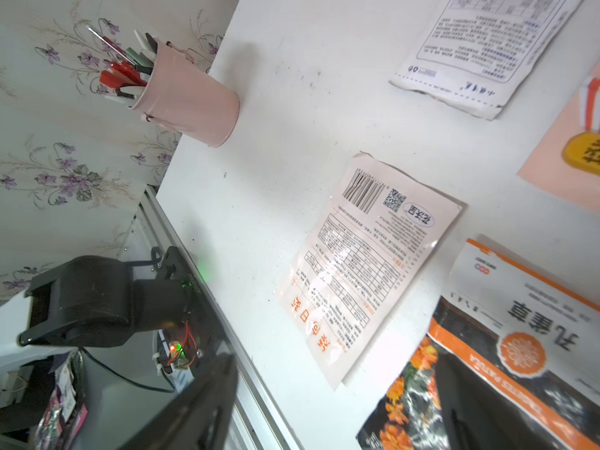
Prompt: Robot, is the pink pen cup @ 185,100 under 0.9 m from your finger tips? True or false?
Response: True

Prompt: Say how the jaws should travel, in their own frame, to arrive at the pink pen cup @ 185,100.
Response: Left 0.195 m, then up 0.075 m, then forward 0.299 m

